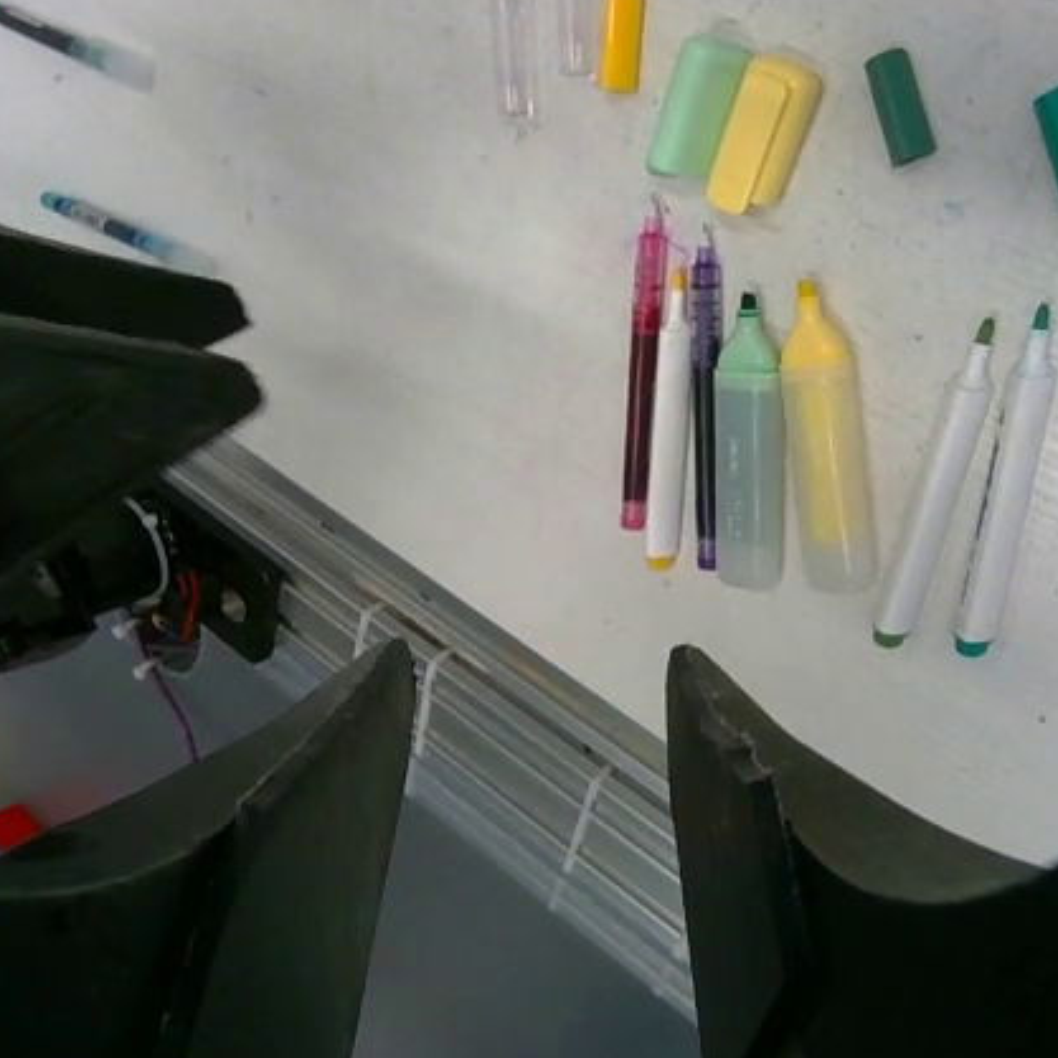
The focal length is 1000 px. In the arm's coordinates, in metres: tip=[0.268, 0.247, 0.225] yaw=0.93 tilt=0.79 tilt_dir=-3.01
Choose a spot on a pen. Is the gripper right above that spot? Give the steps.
Pen: at (1031, 381)
Where the gripper would land: (939, 426)
Offset right in the picture ≈ 0.024 m
Offset up in the picture ≈ 0.017 m
Picture right, in the arm's axes = (cos(yaw), sin(yaw)) = (cos(0.93), sin(0.93)) = (0.598, 0.802)
Picture up, in the arm's axes = (-sin(yaw), cos(yaw)) = (-0.802, 0.598)
Move = offset right × picture right + offset up × picture up = 0.024 × (0.598, 0.802) + 0.017 × (-0.802, 0.598) = (0.001, 0.029) m
Goal = tip + move = (0.268, 0.247) + (0.001, 0.029) = (0.269, 0.276) m
Distance to move = √(0.001² + 0.029²) = 0.029 m
Lined up (within 0.02 m)? 0.029 ≥ 0.02, so no
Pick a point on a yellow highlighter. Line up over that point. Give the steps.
Yellow highlighter: at (818, 356)
Where the gripper would land: (939, 426)
Offset right in the picture ≈ -0.040 m
Offset up in the picture ≈ 0.018 m
Picture right, in the arm's axes = (cos(yaw), sin(yaw)) = (cos(0.93), sin(0.93)) = (0.598, 0.802)
Picture up, in the arm's axes = (-sin(yaw), cos(yaw)) = (-0.802, 0.598)
Move = offset right × picture right + offset up × picture up = -0.040 × (0.598, 0.802) + 0.018 × (-0.802, 0.598) = (-0.038, -0.021) m
Goal = tip + move = (0.268, 0.247) + (-0.038, -0.021) = (0.230, 0.226) m
Distance to move = √((-0.038)² + (-0.021)²) = 0.043 m
Lined up before the move (within 0.02 m)? 0.043 ≥ 0.02, so no
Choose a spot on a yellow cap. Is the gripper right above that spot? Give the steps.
Yellow cap: at (625, 1)
Where the gripper would land: (939, 426)
Offset right in the picture ≈ -0.115 m
Offset up in the picture ≈ 0.125 m
Picture right, in the arm's axes = (cos(yaw), sin(yaw)) = (cos(0.93), sin(0.93)) = (0.598, 0.802)
Picture up, in the arm's axes = (-sin(yaw), cos(yaw)) = (-0.802, 0.598)
Move = offset right × picture right + offset up × picture up = -0.115 × (0.598, 0.802) + 0.125 × (-0.802, 0.598) = (-0.169, -0.017) m
Goal = tip + move = (0.268, 0.247) + (-0.169, -0.017) = (0.099, 0.230) m
Distance to move = √((-0.169)² + (-0.017)²) = 0.170 m
Lined up (within 0.02 m)? 0.170 ≥ 0.02, so no
